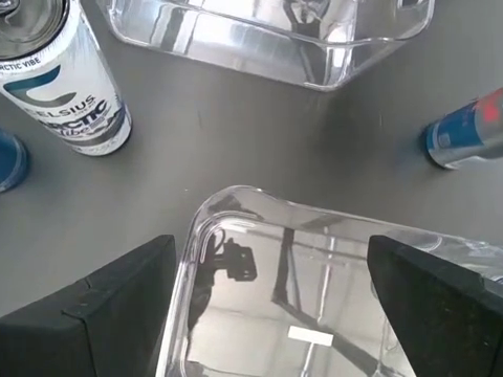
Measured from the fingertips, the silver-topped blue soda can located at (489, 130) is 0.245 meters away.
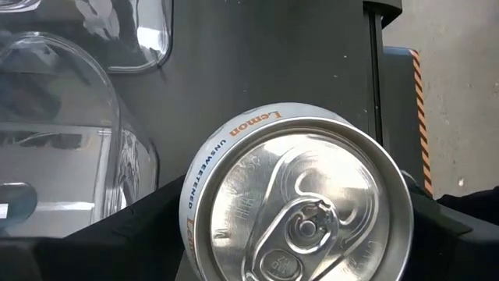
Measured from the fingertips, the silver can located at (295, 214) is 0.044 meters away.
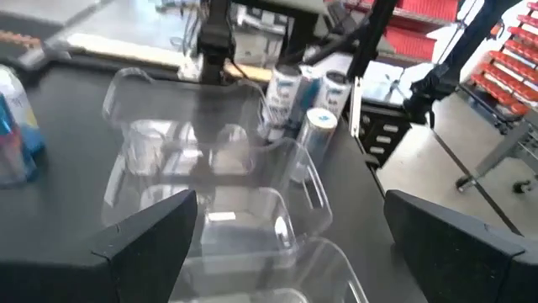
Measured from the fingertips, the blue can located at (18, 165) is 0.447 meters away.
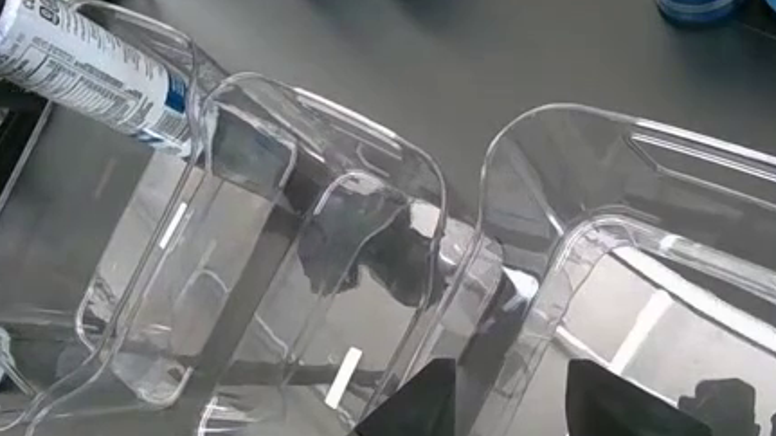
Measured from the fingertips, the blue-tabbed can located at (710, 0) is 0.276 meters away.
